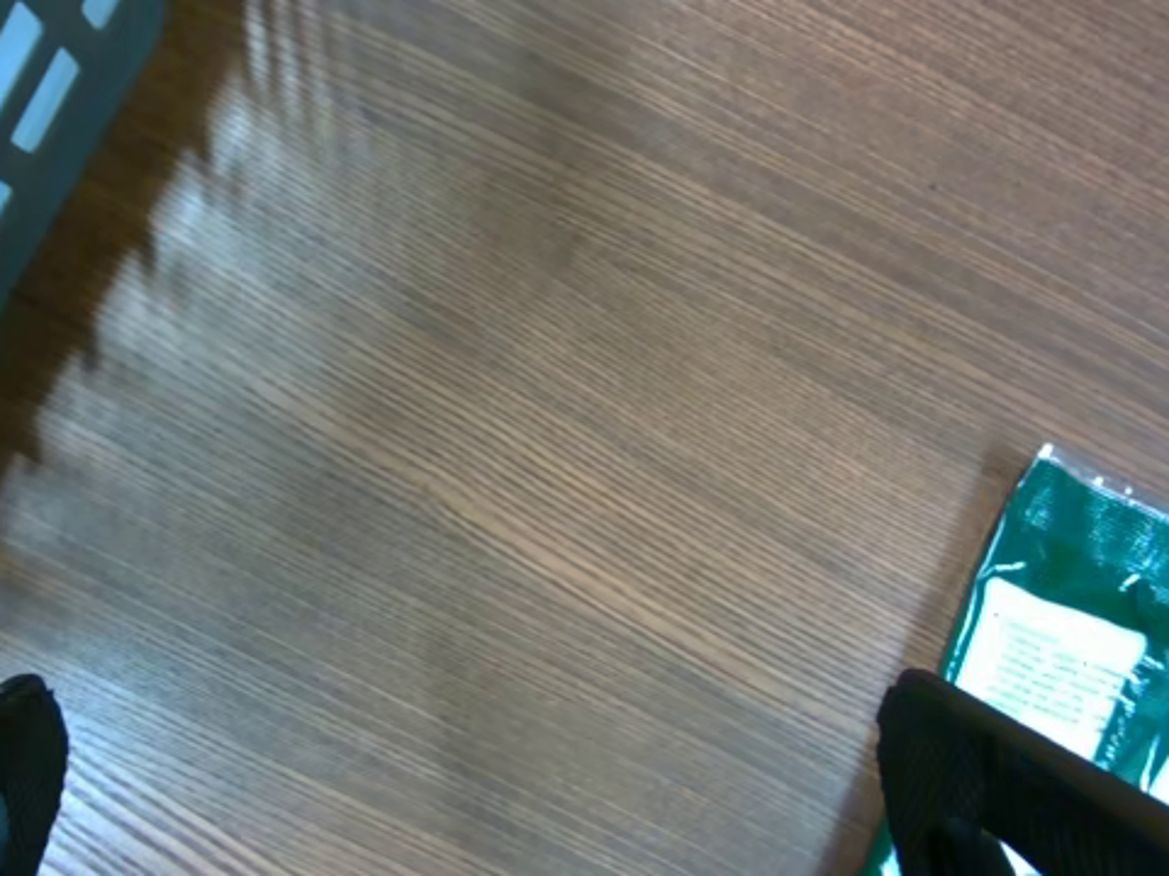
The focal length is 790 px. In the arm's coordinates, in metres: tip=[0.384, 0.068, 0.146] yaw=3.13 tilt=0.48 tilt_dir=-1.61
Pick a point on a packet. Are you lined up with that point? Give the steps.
Packet: pixel (1099, 646)
Where the gripper would land: (467, 556)
Gap right in the picture ≈ 0.200 m
Gap up in the picture ≈ -0.027 m
Picture right, in the arm's axes = (cos(yaw), sin(yaw)) = (cos(3.13), sin(3.13)) = (-1.000, 0.012)
Picture up, in the arm's axes = (-sin(yaw), cos(yaw)) = (-0.012, -1.000)
Move = gap right × picture right + gap up × picture up = 0.200 × (-1.000, 0.012) + (-0.027) × (-0.012, -1.000) = (-0.200, 0.029) m
Goal = tip + move = (0.384, 0.068) + (-0.200, 0.029) = (0.184, 0.097) m
Distance to move = √((-0.200)² + 0.029²) = 0.202 m
Lined up (within 0.02 m)? 0.202 ≥ 0.02, so no
